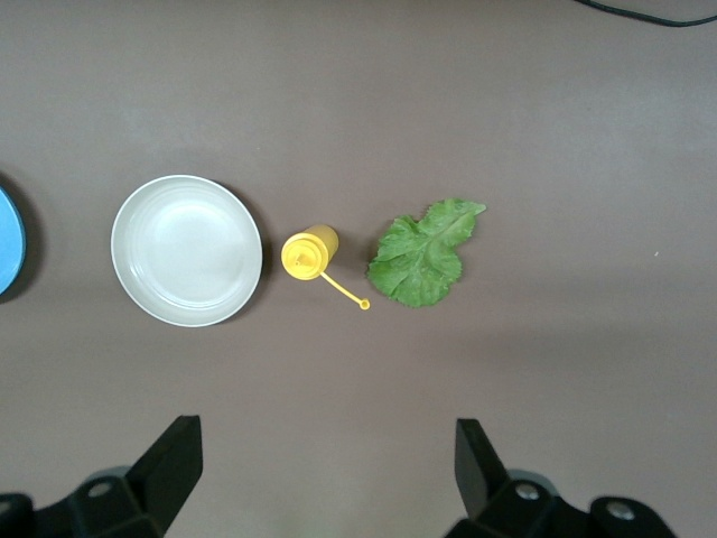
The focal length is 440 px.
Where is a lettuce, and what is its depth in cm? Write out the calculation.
Pixel: (422, 253)
Edges: (403, 304), (439, 200)
Size in the image = sqrt((439 - 403)**2 + (304 - 200)**2) = 110 px
True size ~ 14.5 cm
Distance from the camera = focal length * true size / size in the image = 440 * 14.5 / 110 = 58.0 cm
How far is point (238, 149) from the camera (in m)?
0.558
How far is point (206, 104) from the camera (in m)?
0.548
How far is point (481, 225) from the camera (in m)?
0.565
